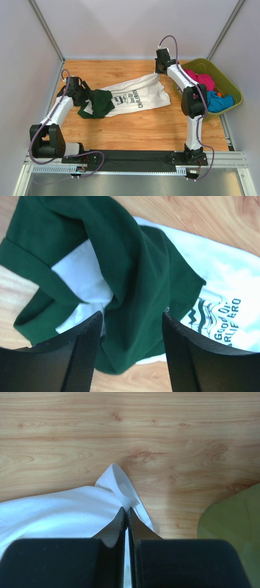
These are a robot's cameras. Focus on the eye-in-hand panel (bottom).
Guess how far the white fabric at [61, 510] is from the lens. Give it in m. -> 0.237 m
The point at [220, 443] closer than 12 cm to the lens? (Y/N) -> N
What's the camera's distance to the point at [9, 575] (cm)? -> 2.9 cm
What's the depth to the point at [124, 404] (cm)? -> 23.6 cm
